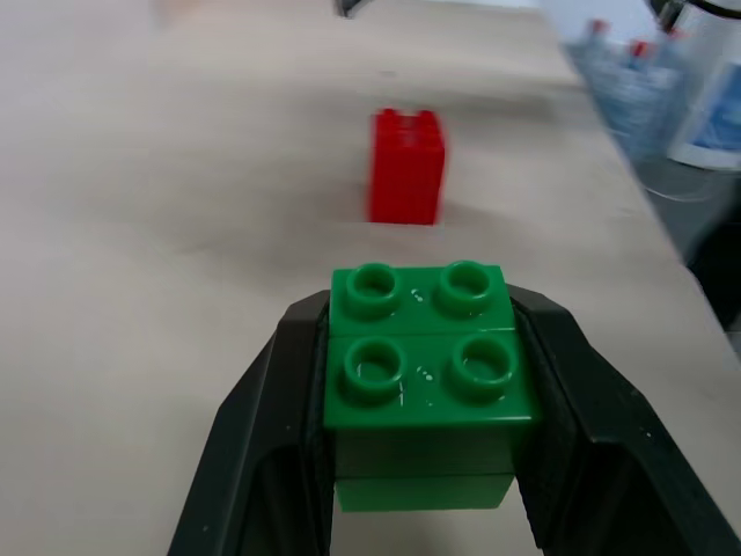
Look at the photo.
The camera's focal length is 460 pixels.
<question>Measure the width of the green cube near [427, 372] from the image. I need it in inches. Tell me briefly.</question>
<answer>Side to side, the width of the green cube near [427, 372] is about 1.2 inches.</answer>
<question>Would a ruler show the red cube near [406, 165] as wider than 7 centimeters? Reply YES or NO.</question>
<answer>NO</answer>
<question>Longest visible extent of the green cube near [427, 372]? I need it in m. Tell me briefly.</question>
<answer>Tip to tip, the green cube near [427, 372] measures about 0.045 meters.</answer>
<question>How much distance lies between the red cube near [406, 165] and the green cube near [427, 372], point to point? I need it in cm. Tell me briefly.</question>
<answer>Straight-line distance, the red cube near [406, 165] to the green cube near [427, 372]: 13.5 centimeters.</answer>
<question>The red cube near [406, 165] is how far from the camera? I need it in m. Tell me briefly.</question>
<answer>The red cube near [406, 165] appears at a camera distance of 0.189 meters.</answer>
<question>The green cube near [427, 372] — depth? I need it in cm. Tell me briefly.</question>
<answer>Measured from the camera, the green cube near [427, 372] is 7.0 centimeters away.</answer>
